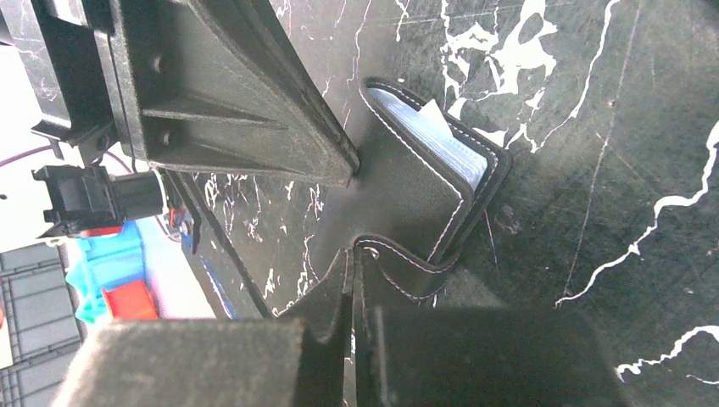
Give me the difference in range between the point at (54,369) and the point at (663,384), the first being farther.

183.6 cm

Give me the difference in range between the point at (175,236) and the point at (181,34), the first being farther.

43.0 cm

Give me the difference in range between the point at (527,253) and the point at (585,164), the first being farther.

2.1 cm

